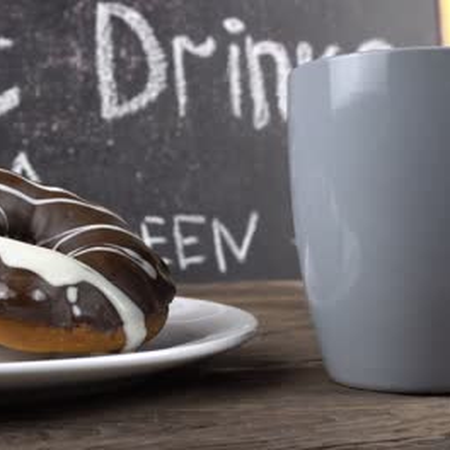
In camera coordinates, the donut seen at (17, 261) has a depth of forty-two centimetres.
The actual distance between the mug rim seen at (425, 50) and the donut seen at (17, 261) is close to fourteen centimetres.
